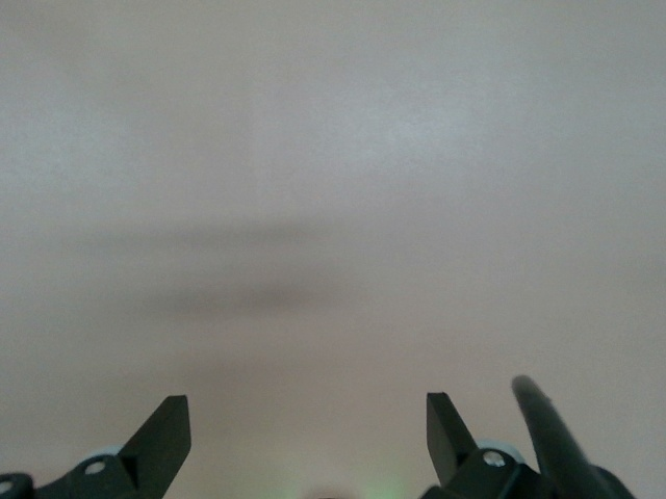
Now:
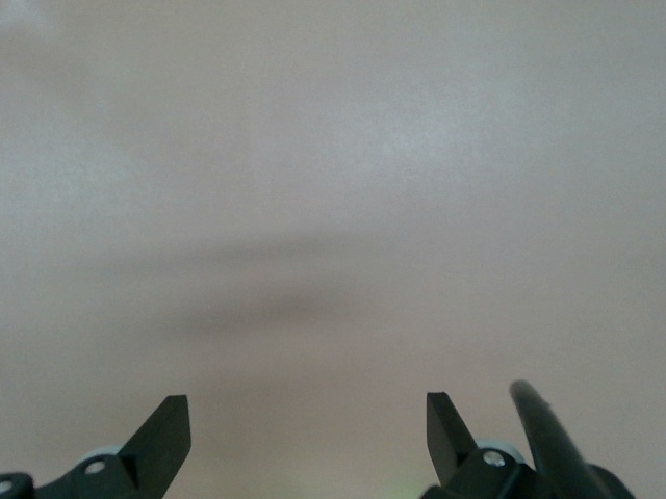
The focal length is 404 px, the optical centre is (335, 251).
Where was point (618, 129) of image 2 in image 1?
[620, 132]
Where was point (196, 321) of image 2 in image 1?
[186, 300]
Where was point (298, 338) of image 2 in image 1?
[289, 322]
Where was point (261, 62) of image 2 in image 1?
[268, 38]
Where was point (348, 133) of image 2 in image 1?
[352, 118]
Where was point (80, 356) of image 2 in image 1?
[64, 329]
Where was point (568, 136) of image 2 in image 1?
[571, 136]
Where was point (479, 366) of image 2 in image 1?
[467, 359]
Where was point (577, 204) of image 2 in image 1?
[574, 204]
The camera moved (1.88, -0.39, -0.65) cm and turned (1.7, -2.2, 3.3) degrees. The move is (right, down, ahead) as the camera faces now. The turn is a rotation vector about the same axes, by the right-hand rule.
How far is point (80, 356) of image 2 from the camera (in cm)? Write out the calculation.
Same point in image 1: (64, 329)
Lens distortion: small
With the camera's turn undone = (64, 329) rotated by (-1.7, 2.2, -3.3) degrees = (89, 354)
Parallax in x = 89 − 80 = 9 px, too small to triangulate
Estimated depth ≈ 65.4 cm
